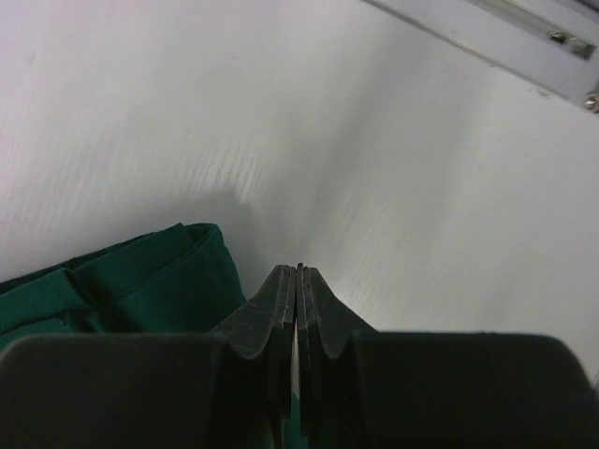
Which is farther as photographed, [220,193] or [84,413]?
[220,193]

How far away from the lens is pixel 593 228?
19.4cm

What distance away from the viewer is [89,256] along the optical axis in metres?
0.185

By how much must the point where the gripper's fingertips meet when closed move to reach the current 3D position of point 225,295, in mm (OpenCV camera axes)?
(-34, 18, 38)

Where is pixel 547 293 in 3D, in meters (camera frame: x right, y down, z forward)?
(0.138, 0.039, 0.202)

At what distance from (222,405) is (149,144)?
6.81 inches

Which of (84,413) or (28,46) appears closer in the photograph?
(84,413)

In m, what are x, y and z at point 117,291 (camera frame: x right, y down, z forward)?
(-0.088, 0.033, 0.179)

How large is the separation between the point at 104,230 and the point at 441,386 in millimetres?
198

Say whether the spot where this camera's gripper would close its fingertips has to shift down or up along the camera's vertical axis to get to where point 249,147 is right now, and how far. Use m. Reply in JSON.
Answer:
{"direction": "up", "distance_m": 0.057}

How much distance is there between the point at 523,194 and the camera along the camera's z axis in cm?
19.0

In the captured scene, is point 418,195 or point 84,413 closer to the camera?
point 84,413

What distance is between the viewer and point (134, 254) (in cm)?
17.9

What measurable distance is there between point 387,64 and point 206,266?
0.132 metres

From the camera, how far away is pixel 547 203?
19.1cm

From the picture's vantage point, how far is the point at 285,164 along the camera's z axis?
186mm

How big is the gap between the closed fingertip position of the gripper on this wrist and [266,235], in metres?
0.048

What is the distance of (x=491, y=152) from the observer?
185 mm

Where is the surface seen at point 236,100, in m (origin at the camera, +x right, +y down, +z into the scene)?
(-0.030, -0.060, 0.179)

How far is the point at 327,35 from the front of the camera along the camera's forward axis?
0.567 feet

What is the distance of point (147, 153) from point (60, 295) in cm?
8.2

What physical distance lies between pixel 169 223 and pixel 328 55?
11.5cm

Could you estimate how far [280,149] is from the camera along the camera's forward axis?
18.4 centimetres

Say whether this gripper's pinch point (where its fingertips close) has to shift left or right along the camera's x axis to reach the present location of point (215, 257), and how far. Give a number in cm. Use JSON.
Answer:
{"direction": "left", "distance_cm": 3.8}
